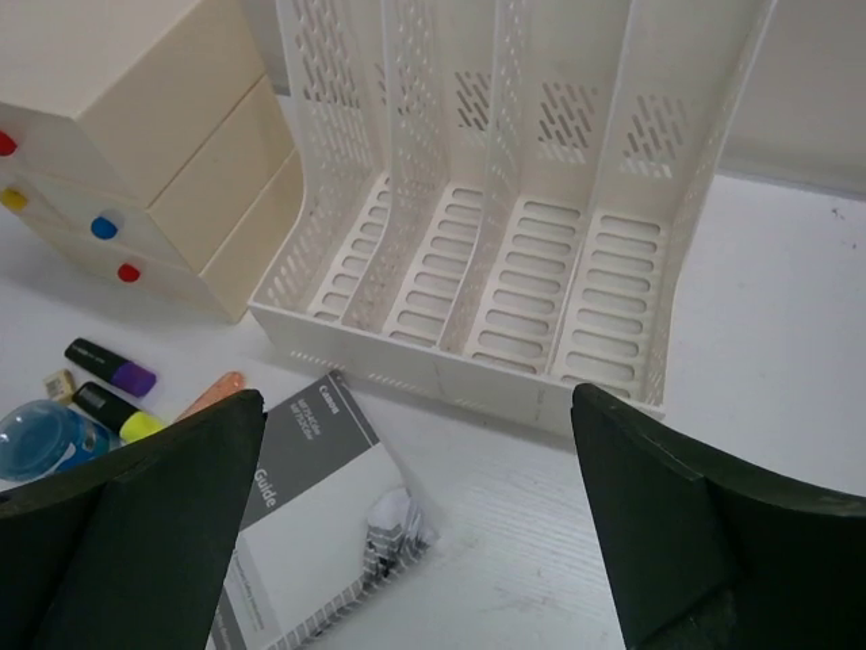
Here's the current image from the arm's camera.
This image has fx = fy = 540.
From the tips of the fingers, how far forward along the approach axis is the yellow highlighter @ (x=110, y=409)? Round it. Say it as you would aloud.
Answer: Seventeen centimetres
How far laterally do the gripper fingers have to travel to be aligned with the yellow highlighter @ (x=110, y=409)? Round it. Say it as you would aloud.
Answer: Left by twenty-nine centimetres
